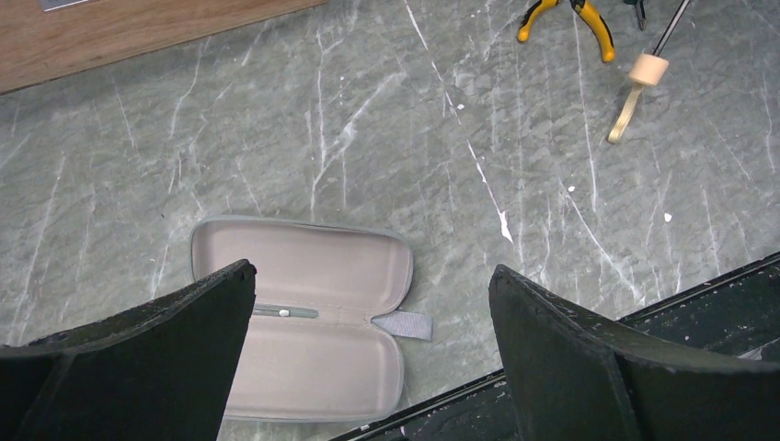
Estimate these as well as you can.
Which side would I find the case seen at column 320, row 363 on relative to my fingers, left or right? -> left
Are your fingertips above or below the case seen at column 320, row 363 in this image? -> above
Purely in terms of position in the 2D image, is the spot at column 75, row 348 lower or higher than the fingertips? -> lower
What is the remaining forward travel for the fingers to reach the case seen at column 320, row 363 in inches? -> 1.5
